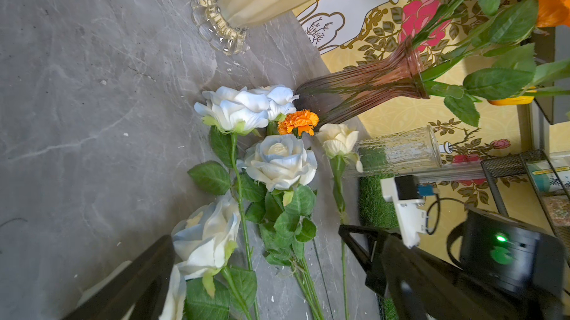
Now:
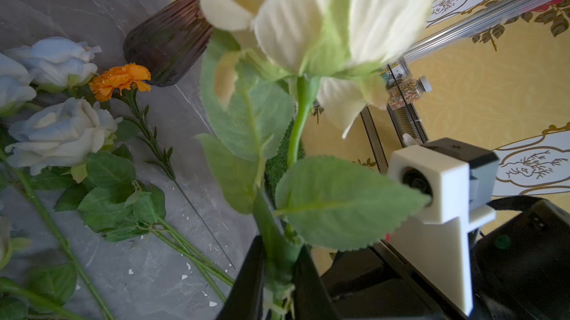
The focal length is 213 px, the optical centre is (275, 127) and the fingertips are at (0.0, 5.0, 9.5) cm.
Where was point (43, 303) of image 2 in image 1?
[239, 300]
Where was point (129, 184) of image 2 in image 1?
[299, 218]
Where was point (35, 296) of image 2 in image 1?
[236, 291]
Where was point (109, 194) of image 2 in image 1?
[288, 220]
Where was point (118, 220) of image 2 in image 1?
[284, 246]
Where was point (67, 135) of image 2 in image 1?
[295, 166]
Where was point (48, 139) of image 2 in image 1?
[283, 166]
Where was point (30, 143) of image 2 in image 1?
[268, 164]
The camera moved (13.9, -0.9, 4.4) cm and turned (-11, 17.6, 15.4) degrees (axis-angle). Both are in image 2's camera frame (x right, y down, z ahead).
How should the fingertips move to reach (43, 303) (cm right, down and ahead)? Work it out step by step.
Match in image 1: (239, 300)
Lens distortion: small
Corrected for the turn = (239, 300) rotated by (11, -17.6, -15.4) degrees = (217, 260)
Disparity in x = 217 - 43 = 174 px
Pixels from centre = 217 - 275 = -58 px
Depth = (focal length * move right - pixels from centre * move ahead) / disparity = (213 * 13.9 - (-58) * 4.4) / 174 = (2960.7 - (-255.2)) / 174 = 3215.9 / 174 = 18.5 cm
Right of the camera ~ -20.2 cm
Down from the camera ~ 14.4 cm
From the fingertips = (right, down, depth) - fingertips = (-20.2, 14.4, 18.5) - (0.0, 5.0, 9.5) = (-20.2, 9.4, 9.0) cm
Would the fingertips close on that exact spot? no
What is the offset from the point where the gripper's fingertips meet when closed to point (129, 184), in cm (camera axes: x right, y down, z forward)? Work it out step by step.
Match in image 1: (299, 218)
Lens distortion: small
Corrected for the turn = (299, 218) rotated by (11, -17.6, -15.4) degrees = (251, 172)
Disparity in x = 251 - 129 = 122 px
Pixels from centre = 251 - 275 = -24 px
Depth = (focal length * move right - pixels from centre * move ahead) / disparity = (213 * 13.9 - (-24) * 4.4) / 122 = (2960.7 - (-105.6)) / 122 = 3066.3 / 122 = 25.1 cm
Right of the camera ~ -17.1 cm
Down from the camera ~ 6.4 cm
From the fingertips = (right, down, depth) - fingertips = (-17.1, 6.4, 25.1) - (0.0, 5.0, 9.5) = (-17.1, 1.4, 15.6) cm
Would the fingertips close on that exact spot? no
